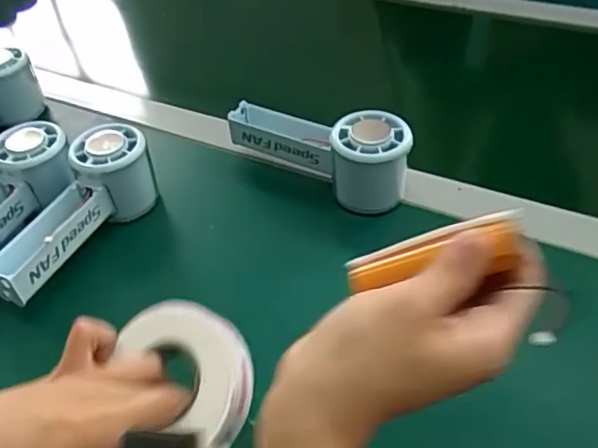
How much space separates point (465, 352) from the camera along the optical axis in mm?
215

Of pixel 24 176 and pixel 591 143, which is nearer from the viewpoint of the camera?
pixel 24 176

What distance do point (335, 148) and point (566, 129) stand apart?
1035 mm

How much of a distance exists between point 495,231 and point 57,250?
0.291m

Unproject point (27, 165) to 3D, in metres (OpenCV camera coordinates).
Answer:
(-0.204, -0.044, 0.424)

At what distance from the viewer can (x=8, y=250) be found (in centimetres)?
37.9

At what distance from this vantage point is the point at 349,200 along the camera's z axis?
447 mm

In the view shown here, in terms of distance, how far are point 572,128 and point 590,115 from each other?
0.049 meters

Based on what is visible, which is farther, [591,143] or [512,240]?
[591,143]

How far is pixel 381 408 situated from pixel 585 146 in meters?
1.292

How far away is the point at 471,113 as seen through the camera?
1.233 m

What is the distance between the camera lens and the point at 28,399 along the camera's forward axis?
26.6cm

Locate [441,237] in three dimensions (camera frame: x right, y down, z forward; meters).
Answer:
(0.062, 0.006, 0.252)

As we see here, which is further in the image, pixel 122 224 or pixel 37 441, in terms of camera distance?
pixel 122 224

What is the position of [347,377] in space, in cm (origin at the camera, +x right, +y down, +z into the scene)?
(1.7, 5.4, 20.5)

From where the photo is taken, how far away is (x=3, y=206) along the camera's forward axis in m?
0.414

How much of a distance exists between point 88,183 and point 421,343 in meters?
0.299

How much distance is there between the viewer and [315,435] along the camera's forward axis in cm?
20.4

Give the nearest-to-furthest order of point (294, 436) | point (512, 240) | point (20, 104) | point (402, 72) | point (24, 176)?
point (294, 436) < point (512, 240) < point (24, 176) < point (20, 104) < point (402, 72)

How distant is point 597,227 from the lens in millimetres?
419

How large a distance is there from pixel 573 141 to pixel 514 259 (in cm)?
119.6

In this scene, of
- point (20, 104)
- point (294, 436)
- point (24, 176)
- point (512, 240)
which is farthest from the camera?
point (20, 104)

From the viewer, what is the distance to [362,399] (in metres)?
0.203
